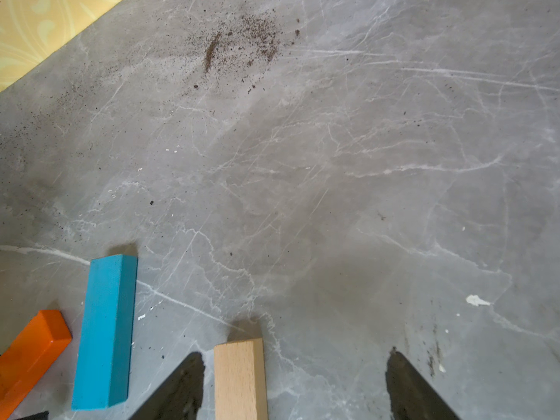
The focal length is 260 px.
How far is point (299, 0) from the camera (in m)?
0.228
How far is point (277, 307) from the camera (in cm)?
16.2
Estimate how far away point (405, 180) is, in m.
0.161
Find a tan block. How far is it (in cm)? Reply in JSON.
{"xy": [239, 395], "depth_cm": 14.1}
